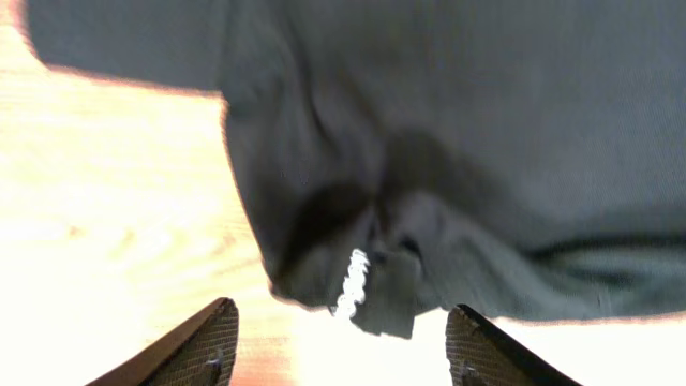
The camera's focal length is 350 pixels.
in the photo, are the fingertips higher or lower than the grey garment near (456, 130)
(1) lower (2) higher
1
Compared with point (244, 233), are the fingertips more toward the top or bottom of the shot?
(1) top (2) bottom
2
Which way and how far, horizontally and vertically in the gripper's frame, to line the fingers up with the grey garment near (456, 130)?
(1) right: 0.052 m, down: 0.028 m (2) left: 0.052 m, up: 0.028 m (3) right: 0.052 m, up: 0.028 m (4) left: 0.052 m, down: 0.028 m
3
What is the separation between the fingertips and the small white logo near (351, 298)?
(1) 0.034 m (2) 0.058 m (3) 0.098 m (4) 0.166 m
3
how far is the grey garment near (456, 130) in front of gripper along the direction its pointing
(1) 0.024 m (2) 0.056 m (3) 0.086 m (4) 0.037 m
3
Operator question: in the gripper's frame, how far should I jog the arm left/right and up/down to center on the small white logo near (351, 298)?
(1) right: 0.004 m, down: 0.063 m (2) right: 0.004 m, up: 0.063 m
1
